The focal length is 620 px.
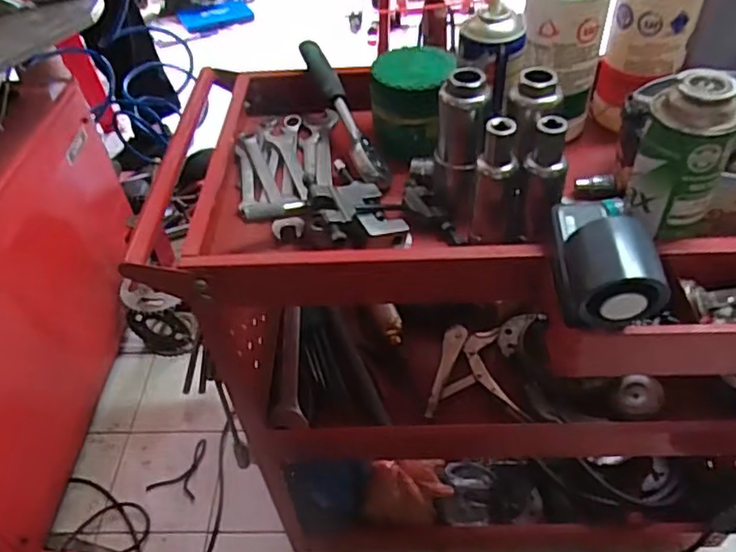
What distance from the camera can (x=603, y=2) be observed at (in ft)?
2.06

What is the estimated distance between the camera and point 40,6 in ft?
3.55

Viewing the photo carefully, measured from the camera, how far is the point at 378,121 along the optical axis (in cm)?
72.6

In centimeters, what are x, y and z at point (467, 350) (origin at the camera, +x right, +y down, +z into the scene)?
(14.3, 10.7, 89.0)

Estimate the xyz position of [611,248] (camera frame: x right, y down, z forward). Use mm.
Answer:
(170, -19, 432)

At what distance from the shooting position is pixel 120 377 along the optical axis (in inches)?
54.36

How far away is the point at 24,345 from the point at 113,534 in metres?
0.38

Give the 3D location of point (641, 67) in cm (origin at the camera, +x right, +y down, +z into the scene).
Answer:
(30.1, -23.0, 68.0)

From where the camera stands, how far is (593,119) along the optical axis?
75.5 centimetres

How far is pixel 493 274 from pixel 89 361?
901 mm

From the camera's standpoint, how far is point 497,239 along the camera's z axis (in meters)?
0.59

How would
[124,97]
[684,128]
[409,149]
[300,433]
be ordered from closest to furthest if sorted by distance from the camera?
[684,128] → [409,149] → [300,433] → [124,97]

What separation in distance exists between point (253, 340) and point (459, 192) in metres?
0.34

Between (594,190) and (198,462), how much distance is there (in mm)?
930

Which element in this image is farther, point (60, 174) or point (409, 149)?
point (60, 174)

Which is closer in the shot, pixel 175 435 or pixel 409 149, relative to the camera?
pixel 409 149

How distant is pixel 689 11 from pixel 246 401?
2.072 ft

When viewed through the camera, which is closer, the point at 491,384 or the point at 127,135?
the point at 491,384

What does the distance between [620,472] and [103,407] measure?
1.04 meters

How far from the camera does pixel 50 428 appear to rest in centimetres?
115.8

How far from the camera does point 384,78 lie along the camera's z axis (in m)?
0.68

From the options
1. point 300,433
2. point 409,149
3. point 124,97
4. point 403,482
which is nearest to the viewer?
point 409,149

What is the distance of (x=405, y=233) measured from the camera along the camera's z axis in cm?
61.5
